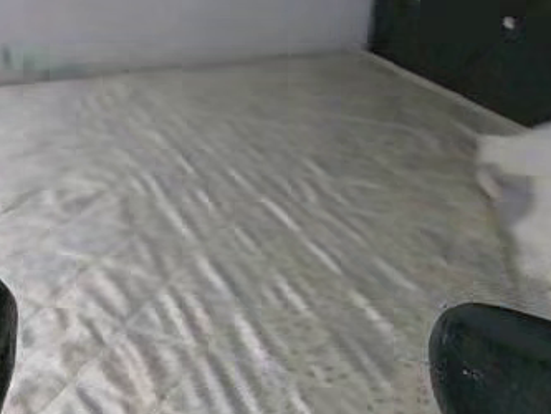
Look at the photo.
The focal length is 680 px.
> Give me the range from the camera to point (244, 330). Roughly is fine.
0.70 meters
> Estimate depth: point (464, 98). Roughly is fine.
1.40 meters
> How much distance separates the camera from point (341, 158)? Roughly is fine.
1.11 meters
> camera to point (105, 260) distance pls
Roughly is fine.
0.79 meters
> How far are point (244, 330) and point (263, 345) from each other? Roughly is fine.
0.03 meters
> Range to point (263, 345)? Roughly is fine.
0.68 meters
> What's the camera depth reading for point (25, 264)? Roughly is fine.
0.77 meters
